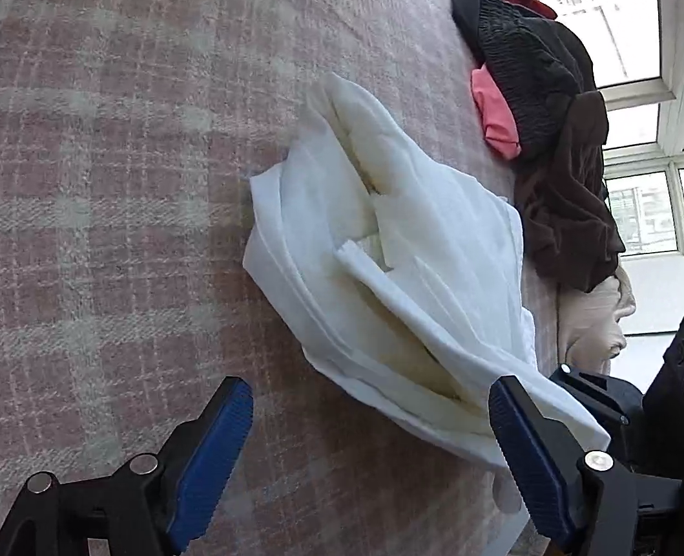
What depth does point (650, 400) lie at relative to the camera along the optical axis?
177 mm

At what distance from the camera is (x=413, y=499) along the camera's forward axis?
0.750ft

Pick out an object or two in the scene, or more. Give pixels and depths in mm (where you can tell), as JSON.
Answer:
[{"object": "crumpled white shirt", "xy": [410, 257]}, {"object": "pink garment", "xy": [497, 115], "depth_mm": 364}, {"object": "pink plaid bedcover", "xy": [55, 160], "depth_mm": 105}]

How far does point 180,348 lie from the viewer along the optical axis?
0.14 meters

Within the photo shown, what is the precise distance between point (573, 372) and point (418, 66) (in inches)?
10.12

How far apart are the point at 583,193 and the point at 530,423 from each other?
41.3 cm

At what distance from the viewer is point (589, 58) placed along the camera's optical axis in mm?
400

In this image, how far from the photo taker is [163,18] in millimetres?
134

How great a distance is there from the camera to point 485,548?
1.012 ft

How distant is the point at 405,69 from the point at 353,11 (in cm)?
6.2

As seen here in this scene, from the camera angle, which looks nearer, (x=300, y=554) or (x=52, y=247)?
(x=52, y=247)

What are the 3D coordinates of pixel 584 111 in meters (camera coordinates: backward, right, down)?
(-0.366, 0.275, -0.192)

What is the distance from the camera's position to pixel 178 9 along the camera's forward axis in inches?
5.47

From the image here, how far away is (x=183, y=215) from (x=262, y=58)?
0.09m

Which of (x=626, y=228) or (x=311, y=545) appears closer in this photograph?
(x=311, y=545)

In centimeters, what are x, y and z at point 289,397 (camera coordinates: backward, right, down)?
(-17.0, -2.4, 5.2)

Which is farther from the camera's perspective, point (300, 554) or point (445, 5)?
point (445, 5)

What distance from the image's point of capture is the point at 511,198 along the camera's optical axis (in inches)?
15.95
